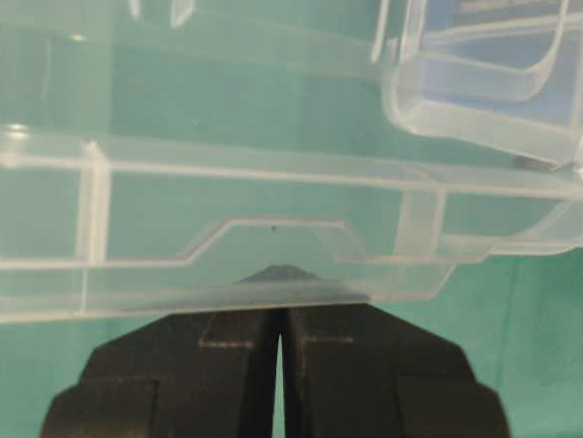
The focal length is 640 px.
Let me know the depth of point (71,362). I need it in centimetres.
32.8 cm
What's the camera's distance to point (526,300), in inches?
15.7 in
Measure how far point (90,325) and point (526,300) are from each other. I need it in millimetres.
258 mm
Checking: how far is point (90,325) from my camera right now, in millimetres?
324 mm
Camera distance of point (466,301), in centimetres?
38.8 cm
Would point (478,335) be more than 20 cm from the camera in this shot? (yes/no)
yes
